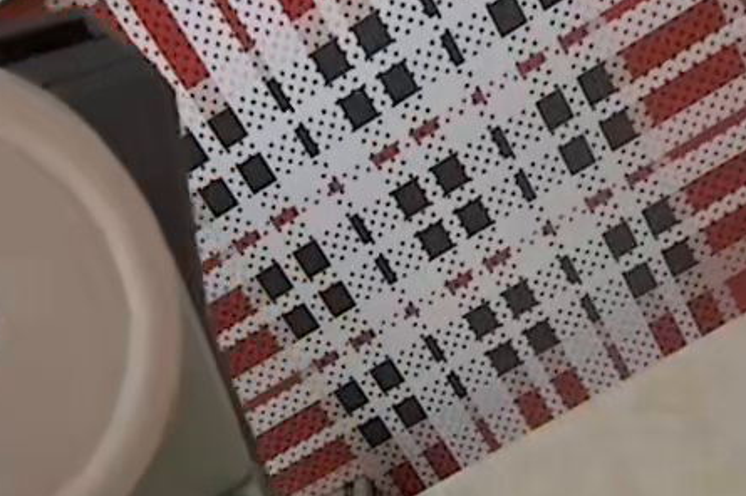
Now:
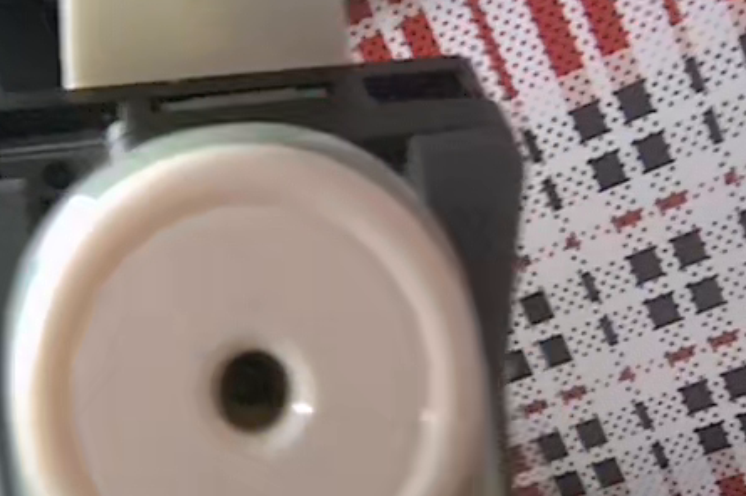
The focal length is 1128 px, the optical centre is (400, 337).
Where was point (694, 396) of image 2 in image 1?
[479, 320]
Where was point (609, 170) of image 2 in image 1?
[359, 107]
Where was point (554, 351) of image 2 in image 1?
[336, 299]
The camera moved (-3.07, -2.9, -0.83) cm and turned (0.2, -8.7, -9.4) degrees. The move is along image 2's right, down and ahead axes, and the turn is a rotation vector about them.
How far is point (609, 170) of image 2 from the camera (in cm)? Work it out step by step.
In image 1: (359, 107)
Lens distortion: small, but non-square pixels can throw off triangulation
Depth by eye ≈ 73.8 cm
